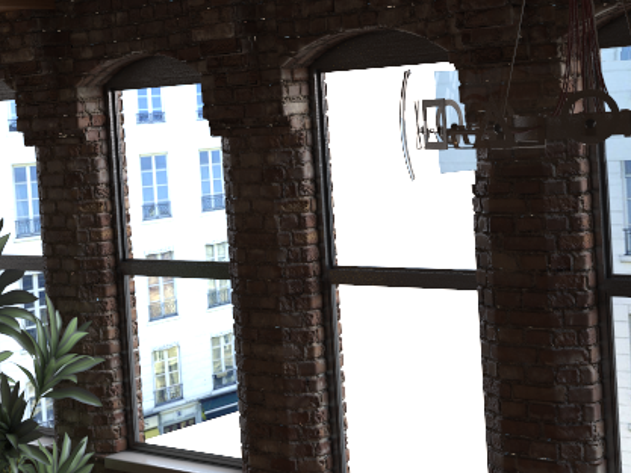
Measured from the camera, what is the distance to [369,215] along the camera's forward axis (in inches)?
246

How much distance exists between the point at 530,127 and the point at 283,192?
385cm

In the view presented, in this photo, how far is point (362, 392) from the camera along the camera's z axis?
6360mm

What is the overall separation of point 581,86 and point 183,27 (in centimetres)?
429

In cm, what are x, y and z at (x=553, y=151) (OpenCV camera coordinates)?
(45, -16, 253)

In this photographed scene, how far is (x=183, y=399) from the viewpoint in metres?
7.16

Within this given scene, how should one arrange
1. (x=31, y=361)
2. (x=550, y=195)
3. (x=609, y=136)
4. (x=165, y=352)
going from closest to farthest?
(x=609, y=136) → (x=550, y=195) → (x=165, y=352) → (x=31, y=361)

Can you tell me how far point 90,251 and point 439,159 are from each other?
15.9 ft

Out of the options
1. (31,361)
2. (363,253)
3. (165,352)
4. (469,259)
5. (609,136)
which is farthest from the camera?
(31,361)

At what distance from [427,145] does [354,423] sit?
151 inches

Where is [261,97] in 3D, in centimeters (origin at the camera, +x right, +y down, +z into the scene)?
(-26, -66, 628)

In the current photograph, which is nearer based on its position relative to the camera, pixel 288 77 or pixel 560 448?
pixel 560 448

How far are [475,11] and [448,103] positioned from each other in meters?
2.76

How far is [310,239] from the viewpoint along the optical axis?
251 inches

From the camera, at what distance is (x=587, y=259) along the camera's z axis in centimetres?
542

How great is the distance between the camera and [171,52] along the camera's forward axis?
664 cm

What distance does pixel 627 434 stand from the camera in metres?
5.49

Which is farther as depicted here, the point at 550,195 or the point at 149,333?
the point at 149,333

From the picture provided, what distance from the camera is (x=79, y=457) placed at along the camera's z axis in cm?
726

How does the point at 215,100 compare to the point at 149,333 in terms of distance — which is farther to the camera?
the point at 149,333

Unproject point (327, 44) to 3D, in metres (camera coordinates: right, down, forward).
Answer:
(0.06, -0.89, 6.18)

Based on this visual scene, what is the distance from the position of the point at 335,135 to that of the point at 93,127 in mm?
1588

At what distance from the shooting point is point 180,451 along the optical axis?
7.20 m
